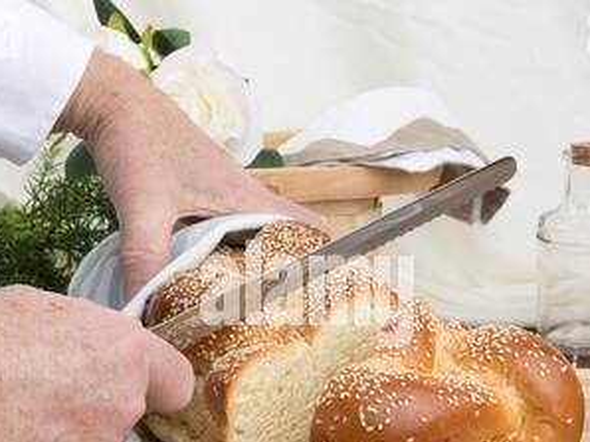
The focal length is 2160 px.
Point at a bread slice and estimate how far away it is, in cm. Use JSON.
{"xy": [284, 399], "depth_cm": 131.4}
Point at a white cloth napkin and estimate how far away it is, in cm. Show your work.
Location: (183, 258)
Edges: (70, 294), (278, 215)
Span in the image = sqrt((278 - 70)^2 + (294 - 215)^2) = 222 px
True span: about 14.8 cm
Depth = focal length * true span / span in the image = 2160 * 14.8 / 222 = 144.0 cm
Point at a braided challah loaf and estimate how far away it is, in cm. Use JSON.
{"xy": [371, 401], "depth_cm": 122.4}
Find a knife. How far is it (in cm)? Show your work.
Location: (329, 256)
Edges: (159, 335), (515, 165)
Span in the image = sqrt((515 - 159)^2 + (335 - 165)^2) = 395 px
True span: about 24.1 cm
Depth = focal length * true span / span in the image = 2160 * 24.1 / 395 = 131.8 cm
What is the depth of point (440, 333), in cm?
131.4
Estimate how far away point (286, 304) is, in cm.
133.9
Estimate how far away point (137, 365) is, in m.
1.148
